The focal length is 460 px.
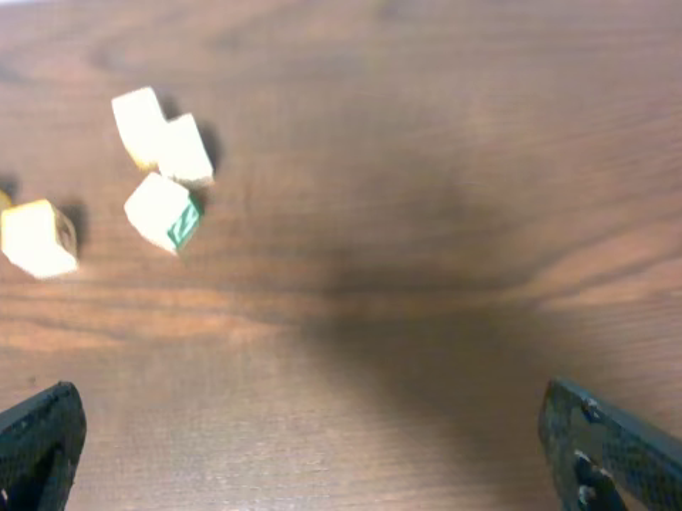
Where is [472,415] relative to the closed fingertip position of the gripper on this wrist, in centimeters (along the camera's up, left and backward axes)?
(-5.1, -7.8, -15.9)

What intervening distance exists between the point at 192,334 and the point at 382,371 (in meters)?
0.114

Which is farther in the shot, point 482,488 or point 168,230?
point 168,230

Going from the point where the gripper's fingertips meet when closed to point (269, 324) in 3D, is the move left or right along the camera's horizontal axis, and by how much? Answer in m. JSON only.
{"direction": "left", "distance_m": 0.035}

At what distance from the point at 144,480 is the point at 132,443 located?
20mm

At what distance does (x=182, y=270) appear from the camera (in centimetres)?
28.7

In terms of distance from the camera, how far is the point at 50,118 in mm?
336

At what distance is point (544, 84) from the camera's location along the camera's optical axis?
0.346m

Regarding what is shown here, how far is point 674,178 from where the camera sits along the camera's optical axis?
314 mm

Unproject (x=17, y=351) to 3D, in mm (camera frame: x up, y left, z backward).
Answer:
(-59, 198, -265)

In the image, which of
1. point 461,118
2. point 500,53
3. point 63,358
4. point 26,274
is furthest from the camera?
point 500,53

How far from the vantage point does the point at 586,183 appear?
31.2cm

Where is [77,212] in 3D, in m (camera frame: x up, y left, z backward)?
(0.030, 0.182, -0.304)

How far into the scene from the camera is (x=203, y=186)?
31.1 cm

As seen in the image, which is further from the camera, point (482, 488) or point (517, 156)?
point (517, 156)

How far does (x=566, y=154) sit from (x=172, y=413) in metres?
0.299

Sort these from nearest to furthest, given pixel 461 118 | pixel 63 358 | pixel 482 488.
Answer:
pixel 482 488 < pixel 63 358 < pixel 461 118

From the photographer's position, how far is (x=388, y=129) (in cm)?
33.0

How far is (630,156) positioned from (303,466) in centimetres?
28.7

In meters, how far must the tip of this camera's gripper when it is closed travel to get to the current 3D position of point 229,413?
0.175

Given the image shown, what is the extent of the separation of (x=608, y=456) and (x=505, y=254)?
0.222m

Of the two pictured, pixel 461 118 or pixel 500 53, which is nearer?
pixel 461 118

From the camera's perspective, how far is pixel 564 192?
31.0 cm

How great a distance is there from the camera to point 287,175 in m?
0.315

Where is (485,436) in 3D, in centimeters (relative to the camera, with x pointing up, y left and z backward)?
(-9.6, -7.5, -25.0)

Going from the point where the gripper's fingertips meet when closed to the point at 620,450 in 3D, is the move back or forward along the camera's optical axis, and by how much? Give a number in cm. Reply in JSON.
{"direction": "back", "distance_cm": 1.8}

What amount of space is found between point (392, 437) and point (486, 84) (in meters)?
0.256
